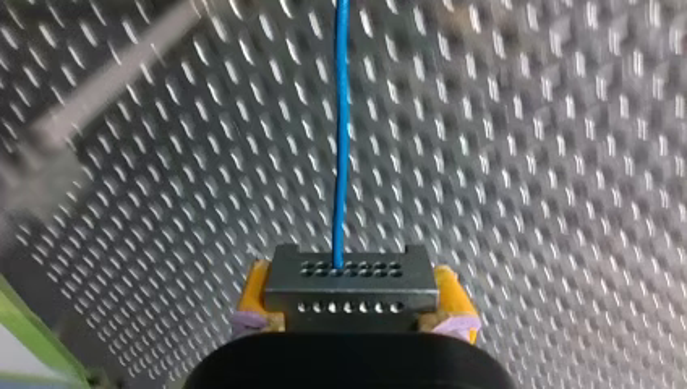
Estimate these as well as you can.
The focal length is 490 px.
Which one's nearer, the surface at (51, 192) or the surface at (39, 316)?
I'd say the surface at (51, 192).
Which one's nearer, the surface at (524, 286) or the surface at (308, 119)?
I'd say the surface at (308, 119).
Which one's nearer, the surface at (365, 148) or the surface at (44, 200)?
I'd say the surface at (365, 148).
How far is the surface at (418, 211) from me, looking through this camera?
I'd estimate 24.5 cm.
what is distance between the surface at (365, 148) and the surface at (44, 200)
Around 19.7 cm, point to point.
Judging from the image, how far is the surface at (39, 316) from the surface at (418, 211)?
Looks like 32.7 cm.
